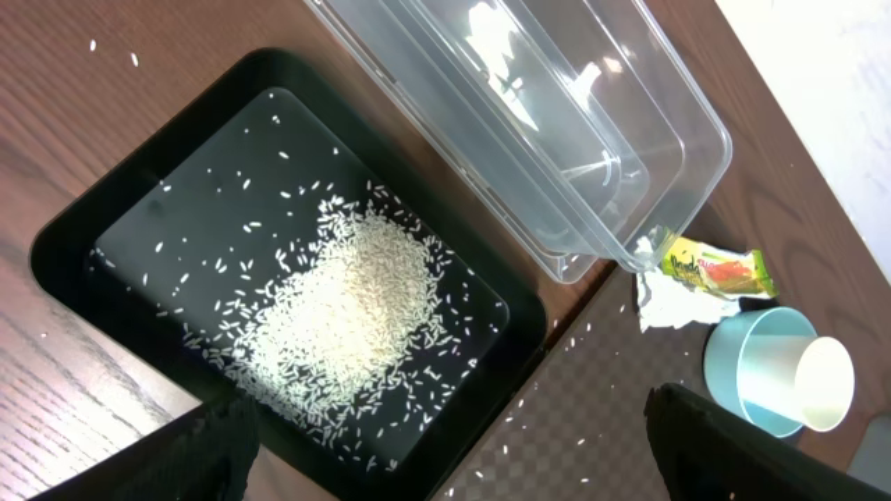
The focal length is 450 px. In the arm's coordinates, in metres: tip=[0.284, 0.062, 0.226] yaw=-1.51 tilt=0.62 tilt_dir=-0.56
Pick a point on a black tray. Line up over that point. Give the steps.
Black tray: at (116, 217)
Going straight down, the gripper lands at: (316, 309)
Offset right in the picture ~ -0.118 m
Offset up in the picture ~ 0.057 m
Picture right, in the arm's axes = (cos(yaw), sin(yaw)) = (cos(-1.51), sin(-1.51)) = (0.061, -0.998)
Picture up, in the arm's axes = (-sin(yaw), cos(yaw)) = (0.998, 0.061)
Move = offset right * picture right + offset up * picture up = -0.118 * (0.061, -0.998) + 0.057 * (0.998, 0.061) = (0.050, 0.121) m
Target = tip + move = (0.284, 0.062) + (0.050, 0.121) = (0.334, 0.183) m
Length of the move = sqrt(0.050**2 + 0.121**2) = 0.131 m
Lined up already (within 0.02 m)? 0.131 >= 0.02, so no
